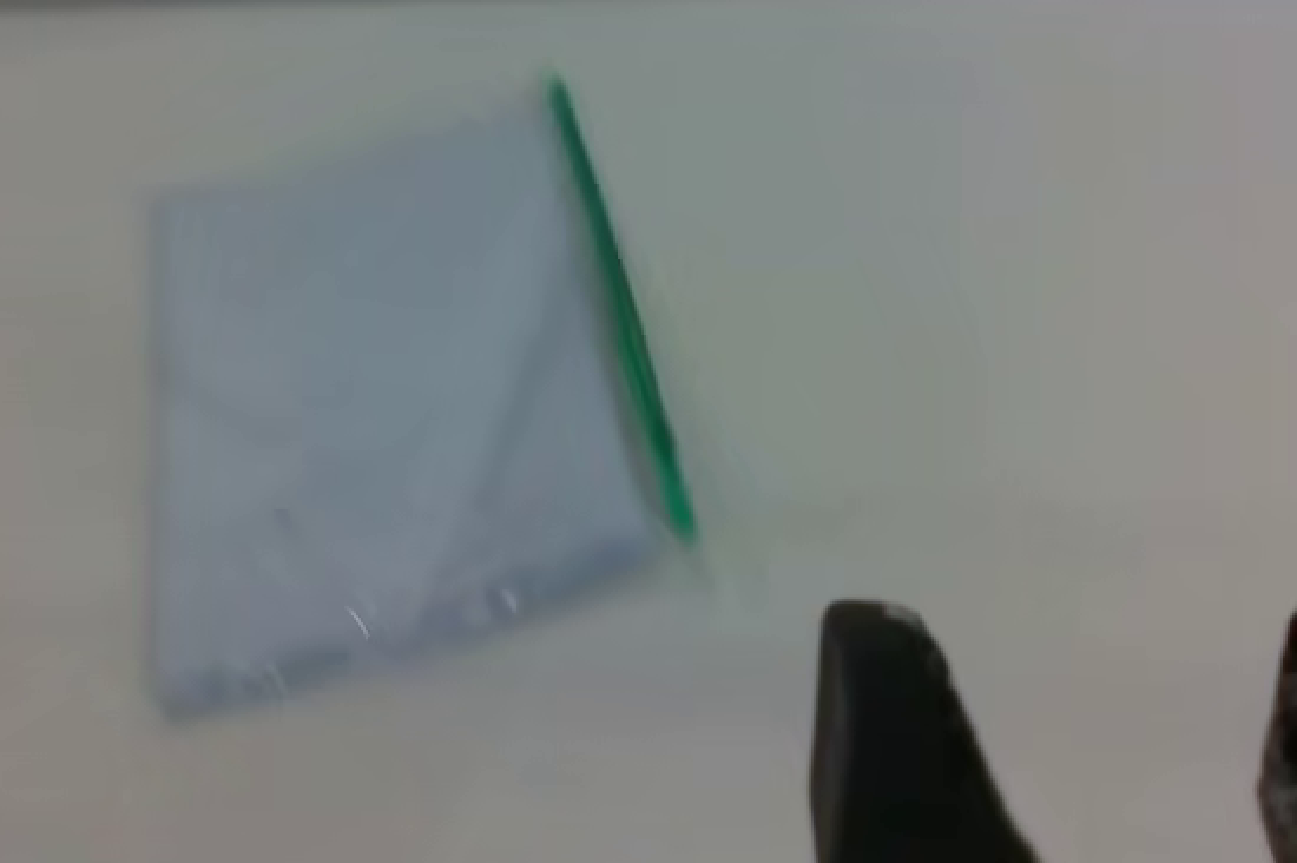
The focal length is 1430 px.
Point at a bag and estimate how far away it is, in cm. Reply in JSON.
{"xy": [376, 392], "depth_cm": 55.9}
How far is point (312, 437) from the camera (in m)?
0.553
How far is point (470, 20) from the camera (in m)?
0.669
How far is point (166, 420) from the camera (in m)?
0.565
